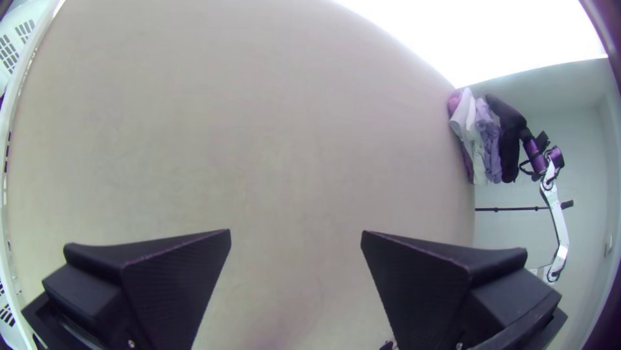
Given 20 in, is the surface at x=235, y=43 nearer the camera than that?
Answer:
yes
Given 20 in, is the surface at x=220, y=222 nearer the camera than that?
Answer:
yes
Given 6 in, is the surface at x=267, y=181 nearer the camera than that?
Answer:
no
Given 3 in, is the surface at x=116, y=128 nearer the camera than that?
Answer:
no
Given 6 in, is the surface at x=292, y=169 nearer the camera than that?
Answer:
no
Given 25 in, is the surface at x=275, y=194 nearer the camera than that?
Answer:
yes
